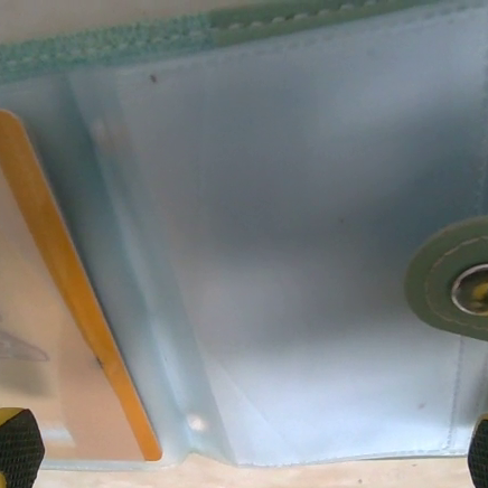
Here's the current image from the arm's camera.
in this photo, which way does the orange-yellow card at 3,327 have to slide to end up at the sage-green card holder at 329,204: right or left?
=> right
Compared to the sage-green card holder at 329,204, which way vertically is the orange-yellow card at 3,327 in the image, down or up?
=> down
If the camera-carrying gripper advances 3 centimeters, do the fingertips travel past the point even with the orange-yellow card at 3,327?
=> yes
